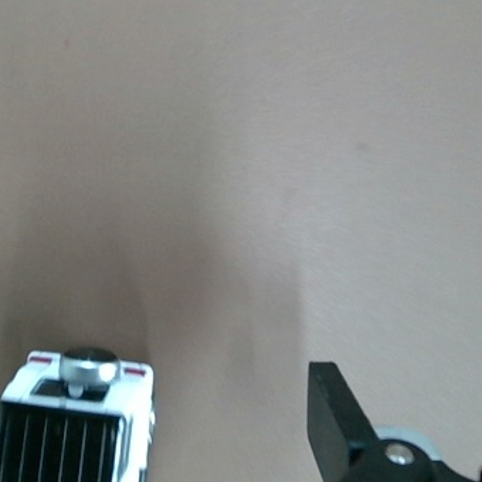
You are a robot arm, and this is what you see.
Give the two-axis move, ignoring depth, that centers the gripper on the white jeep toy.
A. left 23 millimetres, down 19 millimetres
B. right 23 millimetres, down 19 millimetres
Answer:
A. left 23 millimetres, down 19 millimetres
